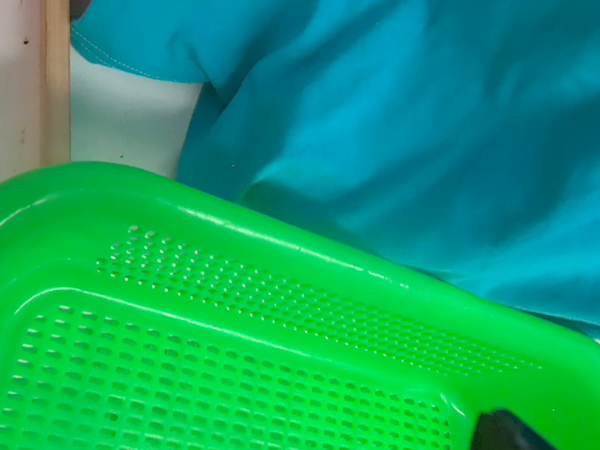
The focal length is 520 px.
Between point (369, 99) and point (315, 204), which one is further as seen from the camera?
point (315, 204)

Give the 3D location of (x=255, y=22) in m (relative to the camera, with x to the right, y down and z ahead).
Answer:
(-0.020, -0.085, 0.223)

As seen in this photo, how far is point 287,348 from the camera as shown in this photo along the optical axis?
31.3 centimetres

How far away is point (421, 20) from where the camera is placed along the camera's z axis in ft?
0.656

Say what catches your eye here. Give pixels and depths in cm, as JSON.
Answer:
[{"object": "basket", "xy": [77, 187], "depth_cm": 17.1}]

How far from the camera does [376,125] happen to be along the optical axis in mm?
221

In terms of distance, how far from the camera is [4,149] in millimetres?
241

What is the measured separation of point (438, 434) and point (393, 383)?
4.6 cm

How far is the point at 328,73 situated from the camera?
210 millimetres

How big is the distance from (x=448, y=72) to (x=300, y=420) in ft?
0.650

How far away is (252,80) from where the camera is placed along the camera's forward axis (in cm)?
23.2

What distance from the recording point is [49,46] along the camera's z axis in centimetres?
24.1

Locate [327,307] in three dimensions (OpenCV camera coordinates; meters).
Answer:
(0.011, 0.035, 0.262)

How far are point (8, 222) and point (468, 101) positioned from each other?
0.559 ft

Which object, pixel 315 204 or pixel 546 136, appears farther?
pixel 315 204

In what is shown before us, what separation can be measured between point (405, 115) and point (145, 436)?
18.9 centimetres

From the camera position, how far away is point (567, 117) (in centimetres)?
18.5

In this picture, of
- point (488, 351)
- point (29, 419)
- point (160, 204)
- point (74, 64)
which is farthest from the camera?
point (488, 351)
